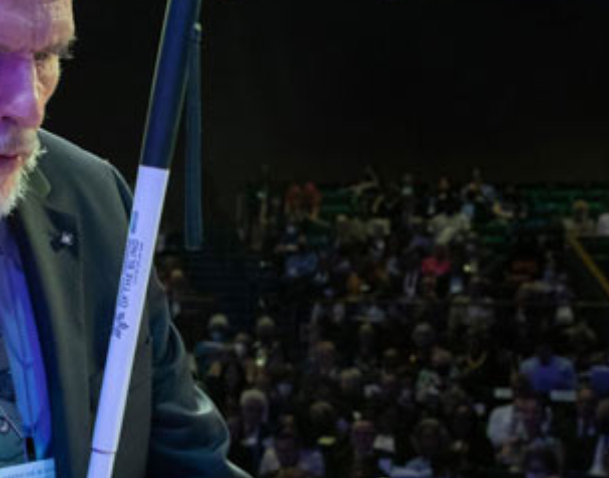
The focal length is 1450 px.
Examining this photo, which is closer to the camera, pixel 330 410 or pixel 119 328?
pixel 119 328

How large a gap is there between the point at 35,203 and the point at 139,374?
0.21m

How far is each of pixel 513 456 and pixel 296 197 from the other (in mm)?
9856

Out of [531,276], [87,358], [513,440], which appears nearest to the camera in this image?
[87,358]

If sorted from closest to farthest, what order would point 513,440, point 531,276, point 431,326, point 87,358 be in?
point 87,358
point 513,440
point 431,326
point 531,276

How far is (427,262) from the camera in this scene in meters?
13.5

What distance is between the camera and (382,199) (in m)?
17.0

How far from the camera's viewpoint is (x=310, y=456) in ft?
26.8

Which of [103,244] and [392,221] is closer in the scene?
[103,244]

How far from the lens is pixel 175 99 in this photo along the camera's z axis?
1.13 m

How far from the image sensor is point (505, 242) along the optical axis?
1564 cm

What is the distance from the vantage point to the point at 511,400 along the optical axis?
1009 centimetres

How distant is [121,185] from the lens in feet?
5.17

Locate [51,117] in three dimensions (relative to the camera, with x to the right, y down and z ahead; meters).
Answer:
(-3.39, -1.64, 19.28)

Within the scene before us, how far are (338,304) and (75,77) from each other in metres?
8.87

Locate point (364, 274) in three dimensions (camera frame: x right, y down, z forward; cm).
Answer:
(53, 32, 1305)

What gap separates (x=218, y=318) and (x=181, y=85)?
34.9 feet

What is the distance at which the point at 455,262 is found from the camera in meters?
13.9

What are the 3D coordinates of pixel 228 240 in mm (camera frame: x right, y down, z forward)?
(-797, 10, 15150)

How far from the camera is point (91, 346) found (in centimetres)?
136

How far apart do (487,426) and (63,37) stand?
836cm

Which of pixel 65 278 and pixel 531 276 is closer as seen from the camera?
pixel 65 278

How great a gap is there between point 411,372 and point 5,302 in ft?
30.4
